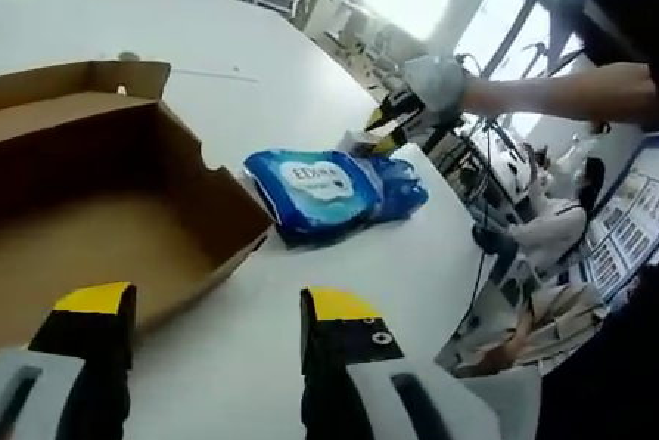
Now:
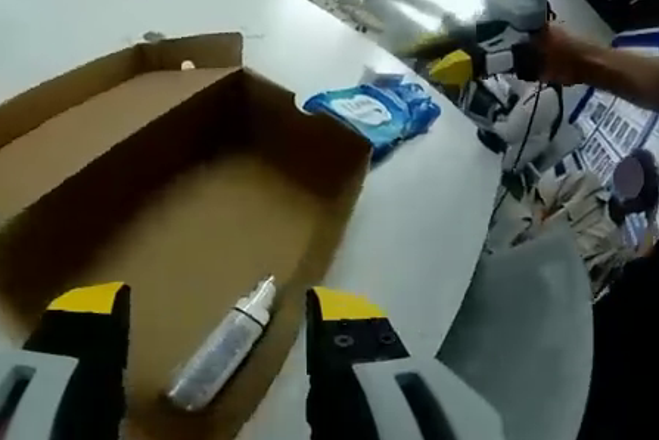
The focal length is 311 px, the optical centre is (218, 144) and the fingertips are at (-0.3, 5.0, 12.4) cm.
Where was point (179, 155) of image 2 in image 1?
[75, 177]
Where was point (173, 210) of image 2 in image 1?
[50, 228]
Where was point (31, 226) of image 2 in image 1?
out of view
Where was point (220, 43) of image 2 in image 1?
[152, 73]
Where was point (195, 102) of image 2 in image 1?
[92, 125]
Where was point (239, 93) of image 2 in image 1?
[153, 130]
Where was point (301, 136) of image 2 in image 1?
[202, 191]
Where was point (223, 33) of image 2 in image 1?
[160, 63]
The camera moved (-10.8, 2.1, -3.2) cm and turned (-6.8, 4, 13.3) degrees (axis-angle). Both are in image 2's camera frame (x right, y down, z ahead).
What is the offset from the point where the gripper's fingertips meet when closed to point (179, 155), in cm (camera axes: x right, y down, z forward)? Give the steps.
Match in image 1: (75, 177)
Lens distortion: too large to triangulate
Estimated depth ≈ 29.3 cm
Right of the camera = (x - centre x) × depth / focal length = (179 - 218) × 29.3 / 311 = -3.7 cm
Down from the camera = (y - centre y) × depth / focal length = (155 - 144) × 29.3 / 311 = 1.0 cm
From the fingertips = (right, down, depth) - fingertips = (-3.7, 1.0, 29.3) - (-0.3, 5.0, 12.4) = (-3.4, -4.0, 16.9) cm
Would closing now pinch that exact spot? no
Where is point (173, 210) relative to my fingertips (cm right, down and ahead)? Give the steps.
Match in image 1: (50, 228)
Lens distortion: too large to triangulate
Estimated depth ≈ 27.1 cm
Right of the camera = (x - centre x) × depth / focal length = (173 - 218) × 27.1 / 311 = -3.9 cm
Down from the camera = (y - centre y) × depth / focal length = (210 - 144) × 27.1 / 311 = 5.8 cm
From the fingertips = (right, down, depth) - fingertips = (-3.9, 5.8, 27.1) - (-0.3, 5.0, 12.4) = (-3.6, 0.8, 14.7) cm
Would closing now pinch that exact spot? no
